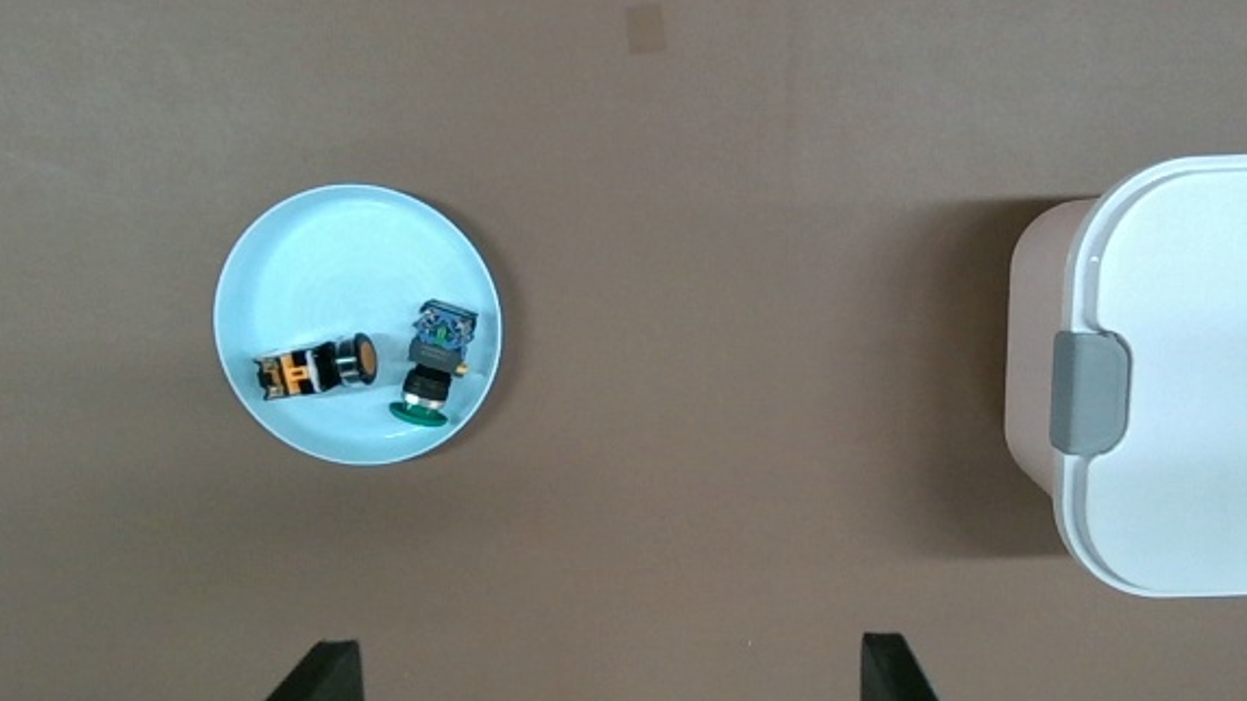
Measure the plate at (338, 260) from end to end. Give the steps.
Actual size ~ 18.3 cm
Edges: (214, 325), (499, 325)
Size in the image = 499 - 214 = 285 px
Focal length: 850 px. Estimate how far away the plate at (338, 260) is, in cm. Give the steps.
Depth = focal length * actual size / size in the image = 850 * 18.3 / 285 = 54.6 cm
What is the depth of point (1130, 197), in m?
0.419
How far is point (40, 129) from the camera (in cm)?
53.8
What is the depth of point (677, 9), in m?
0.542
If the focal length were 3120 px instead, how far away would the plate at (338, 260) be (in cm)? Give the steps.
Depth = focal length * actual size / size in the image = 3120 * 18.3 / 285 = 200.3 cm
